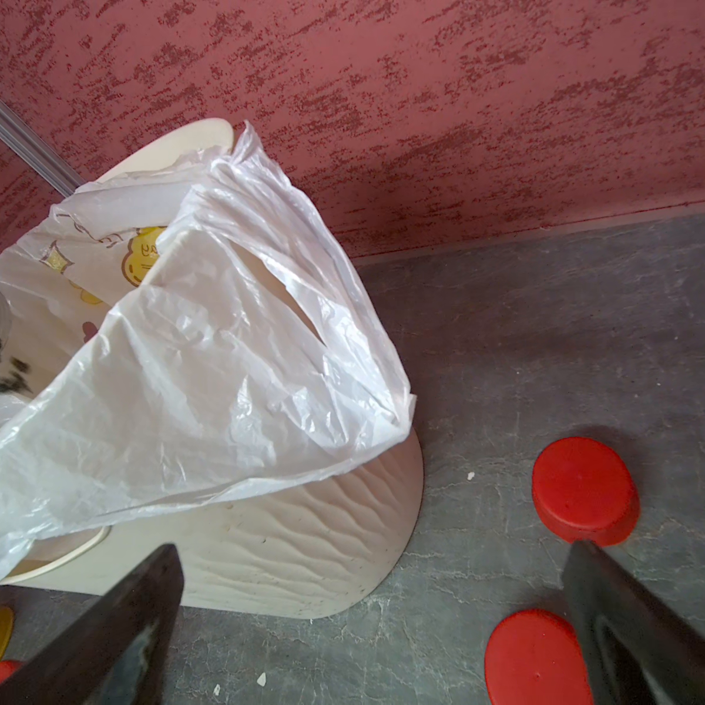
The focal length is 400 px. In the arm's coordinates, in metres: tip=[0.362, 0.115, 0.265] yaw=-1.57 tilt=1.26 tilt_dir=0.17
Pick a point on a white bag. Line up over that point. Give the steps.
White bag: at (232, 390)
Spot straight below the gripper: (537, 675)
Offset right in the picture: about -0.058 m
Offset up in the picture: about 0.065 m
Picture right, in the arm's axes = (cos(yaw), sin(yaw)) = (cos(-1.57), sin(-1.57)) = (0.001, -1.000)
Picture up, in the arm's axes = (-sin(yaw), cos(yaw)) = (1.000, 0.001)
Move = offset right * picture right + offset up * picture up = -0.058 * (0.001, -1.000) + 0.065 * (1.000, 0.001) = (0.065, 0.058) m
Target = tip + move = (0.362, 0.115) + (0.065, 0.058) = (0.427, 0.173) m
Length of the move = sqrt(0.065^2 + 0.058^2) = 0.087 m
Lined up already (within 0.02 m)? 0.087 >= 0.02, so no
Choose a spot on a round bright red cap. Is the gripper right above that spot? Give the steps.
Round bright red cap: at (585, 495)
Spot straight below the gripper: (537, 675)
Offset right in the picture: about 0.057 m
Offset up in the picture: about 0.091 m
Picture right, in the arm's axes = (cos(yaw), sin(yaw)) = (cos(-1.57), sin(-1.57)) = (0.001, -1.000)
Picture up, in the arm's axes = (-sin(yaw), cos(yaw)) = (1.000, 0.001)
Move = offset right * picture right + offset up * picture up = 0.057 * (0.001, -1.000) + 0.091 * (1.000, 0.001) = (0.091, -0.057) m
Target = tip + move = (0.362, 0.115) + (0.091, -0.057) = (0.453, 0.058) m
Length of the move = sqrt(0.091^2 + (-0.057)^2) = 0.107 m
Lined up (within 0.02 m)? 0.107 >= 0.02, so no
